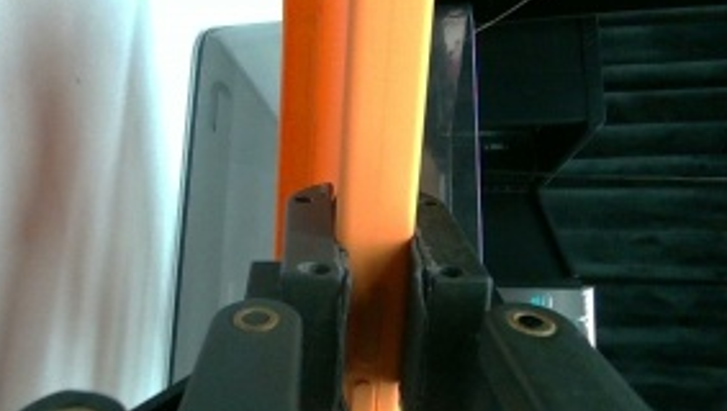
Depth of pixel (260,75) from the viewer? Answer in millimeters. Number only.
192
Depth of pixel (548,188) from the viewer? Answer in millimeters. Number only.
2209
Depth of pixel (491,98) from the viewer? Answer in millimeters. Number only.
1417
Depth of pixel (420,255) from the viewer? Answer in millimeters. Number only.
72
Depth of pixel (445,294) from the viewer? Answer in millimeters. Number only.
66
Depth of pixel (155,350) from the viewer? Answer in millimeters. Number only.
169
